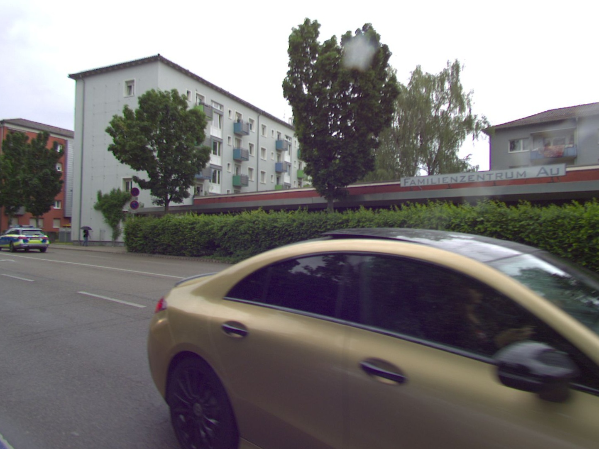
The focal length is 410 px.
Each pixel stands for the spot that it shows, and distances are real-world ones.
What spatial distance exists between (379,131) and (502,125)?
3327 cm

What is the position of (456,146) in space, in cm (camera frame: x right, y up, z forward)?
(1659, 799, 4350)

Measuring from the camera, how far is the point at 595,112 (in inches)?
1502

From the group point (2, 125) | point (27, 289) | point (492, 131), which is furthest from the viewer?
point (2, 125)

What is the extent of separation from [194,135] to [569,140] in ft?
118

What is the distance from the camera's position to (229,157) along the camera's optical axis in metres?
43.4

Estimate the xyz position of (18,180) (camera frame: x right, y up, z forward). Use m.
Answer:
(-28.71, 4.36, 42.27)

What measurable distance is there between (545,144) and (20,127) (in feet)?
213

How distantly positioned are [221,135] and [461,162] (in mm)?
24216

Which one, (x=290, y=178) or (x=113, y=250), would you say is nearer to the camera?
(x=113, y=250)

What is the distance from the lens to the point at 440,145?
38382 millimetres

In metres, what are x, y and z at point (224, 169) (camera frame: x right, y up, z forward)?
(-7.73, 5.47, 42.52)

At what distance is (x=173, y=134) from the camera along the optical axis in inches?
984

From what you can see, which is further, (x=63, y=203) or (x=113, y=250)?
(x=63, y=203)

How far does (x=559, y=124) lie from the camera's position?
40303 millimetres

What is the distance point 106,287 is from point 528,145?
4351 centimetres

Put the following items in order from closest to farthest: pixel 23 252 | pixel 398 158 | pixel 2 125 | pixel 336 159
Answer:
pixel 336 159, pixel 23 252, pixel 398 158, pixel 2 125

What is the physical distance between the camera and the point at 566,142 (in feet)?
134

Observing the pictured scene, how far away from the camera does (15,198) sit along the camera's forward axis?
4328cm

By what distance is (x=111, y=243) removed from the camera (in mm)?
35681

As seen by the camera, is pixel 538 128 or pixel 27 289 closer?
pixel 27 289

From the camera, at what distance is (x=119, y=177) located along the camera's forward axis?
117ft

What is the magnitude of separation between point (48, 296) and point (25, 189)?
114 feet
